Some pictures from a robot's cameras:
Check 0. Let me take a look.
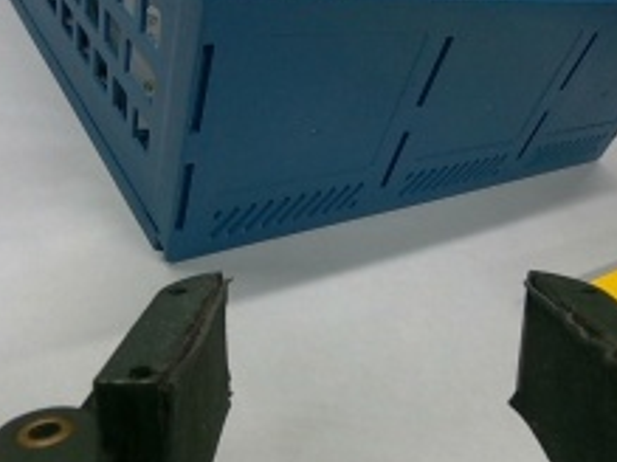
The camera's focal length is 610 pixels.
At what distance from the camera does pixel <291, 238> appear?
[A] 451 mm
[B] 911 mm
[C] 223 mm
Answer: C
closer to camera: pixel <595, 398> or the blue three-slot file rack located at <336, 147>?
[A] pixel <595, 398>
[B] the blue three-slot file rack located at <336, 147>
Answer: A
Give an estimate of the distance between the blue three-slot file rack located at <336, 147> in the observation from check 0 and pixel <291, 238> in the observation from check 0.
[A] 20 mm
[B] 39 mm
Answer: B
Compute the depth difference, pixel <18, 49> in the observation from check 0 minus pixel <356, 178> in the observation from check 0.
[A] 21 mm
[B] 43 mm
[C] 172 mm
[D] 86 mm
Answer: B
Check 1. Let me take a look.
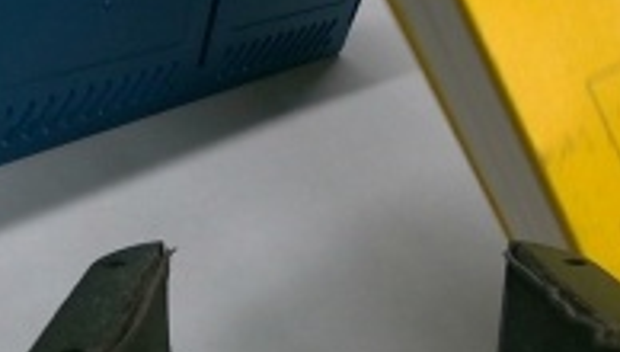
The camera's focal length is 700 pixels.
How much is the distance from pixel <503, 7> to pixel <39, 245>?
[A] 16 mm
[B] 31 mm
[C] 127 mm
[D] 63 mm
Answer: C
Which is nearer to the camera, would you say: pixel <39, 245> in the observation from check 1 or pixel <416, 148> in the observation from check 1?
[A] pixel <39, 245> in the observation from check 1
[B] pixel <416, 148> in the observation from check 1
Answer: A
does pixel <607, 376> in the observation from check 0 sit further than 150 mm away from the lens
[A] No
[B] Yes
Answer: A
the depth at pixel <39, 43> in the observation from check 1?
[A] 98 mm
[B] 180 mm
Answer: B
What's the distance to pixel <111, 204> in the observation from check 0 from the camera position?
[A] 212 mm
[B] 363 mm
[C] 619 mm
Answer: A
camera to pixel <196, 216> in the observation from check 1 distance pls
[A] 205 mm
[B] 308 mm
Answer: A
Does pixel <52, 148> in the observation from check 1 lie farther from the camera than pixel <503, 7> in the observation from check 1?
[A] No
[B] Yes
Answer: B
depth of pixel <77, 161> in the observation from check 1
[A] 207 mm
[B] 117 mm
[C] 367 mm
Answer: A
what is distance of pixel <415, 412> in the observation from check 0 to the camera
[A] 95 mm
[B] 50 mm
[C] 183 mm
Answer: C
